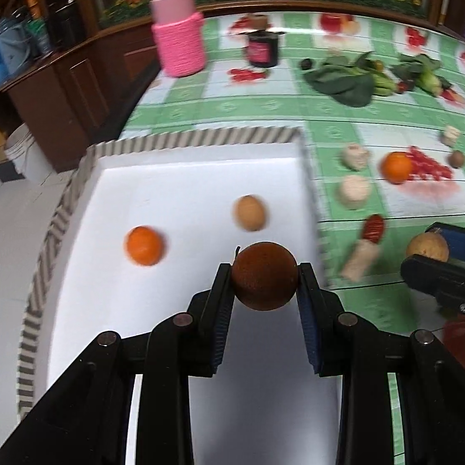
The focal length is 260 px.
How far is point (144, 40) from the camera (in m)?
0.950
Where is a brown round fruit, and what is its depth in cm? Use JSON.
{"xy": [264, 274], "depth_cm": 10.2}
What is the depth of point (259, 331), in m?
0.158
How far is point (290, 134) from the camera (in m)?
0.232
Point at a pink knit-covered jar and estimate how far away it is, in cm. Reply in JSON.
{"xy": [177, 23], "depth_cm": 29.9}
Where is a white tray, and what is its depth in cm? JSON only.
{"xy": [264, 416], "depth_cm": 12.3}
